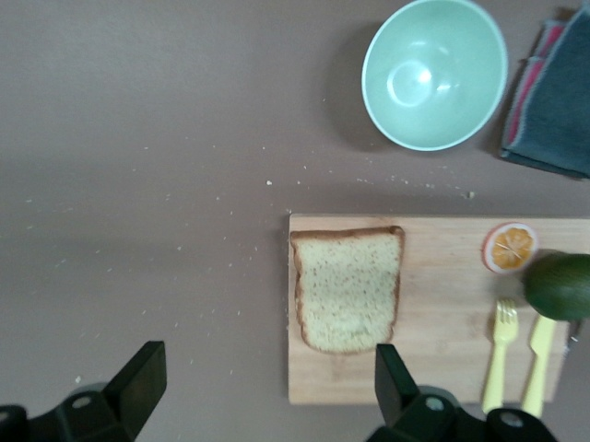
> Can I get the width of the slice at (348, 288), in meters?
Close to 0.108 m.
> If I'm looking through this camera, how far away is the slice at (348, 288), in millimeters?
Roughly 372 mm.
